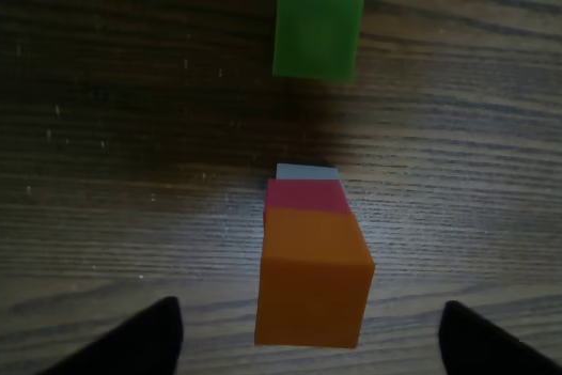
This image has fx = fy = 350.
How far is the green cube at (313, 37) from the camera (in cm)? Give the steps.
Physical size ~ 2.5 cm
Edges: (276, 34), (357, 41)
Apparent size = sqrt((357 - 276)**2 + (41 - 34)**2) = 81 px
Distance = focal length * physical size / apparent size = 350 * 2.5 / 81 = 10.8 cm
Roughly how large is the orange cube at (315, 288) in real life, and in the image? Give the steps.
Physical size ~ 3.6 cm
Edges: (311, 346), (322, 211)
Apparent size = sqrt((322 - 311)**2 + (346 - 211)**2) = 135 px
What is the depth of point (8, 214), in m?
0.149
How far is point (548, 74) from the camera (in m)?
0.143
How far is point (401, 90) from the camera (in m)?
0.141
